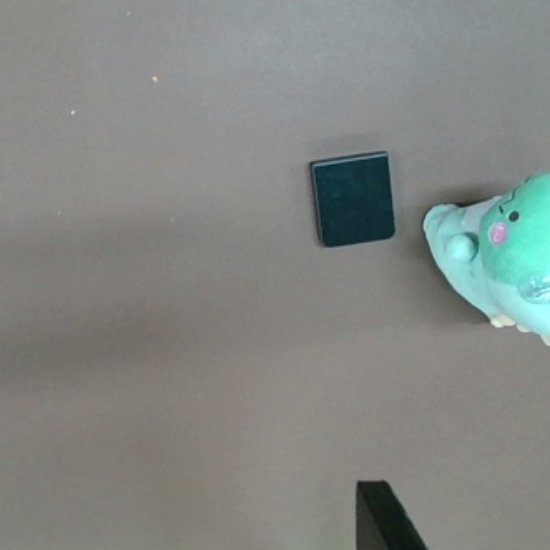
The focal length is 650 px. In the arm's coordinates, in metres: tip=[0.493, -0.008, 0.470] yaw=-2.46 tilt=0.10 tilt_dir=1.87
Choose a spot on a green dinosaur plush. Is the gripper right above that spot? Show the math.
Green dinosaur plush: pixel (539, 251)
Where the gripper would land: (212, 223)
Error right in the image ≈ 0.239 m
Error up in the image ≈ 0.004 m
Image right, in the arm's axes = (cos(yaw), sin(yaw)) = (cos(-2.46), sin(-2.46)) = (-0.777, -0.630)
Image up, in the arm's axes = (-sin(yaw), cos(yaw)) = (0.630, -0.777)
Move = error right × image right + error up × image up = 0.239 × (-0.777, -0.630) + 0.004 × (0.630, -0.777) = (-0.183, -0.154) m
Target = tip + move = (0.493, -0.008) + (-0.183, -0.154) = (0.310, -0.162) m
Length of the move = √((-0.183)² + (-0.154)²) = 0.239 m
Lined up (within 0.02 m)? 0.239 ≥ 0.02, so no
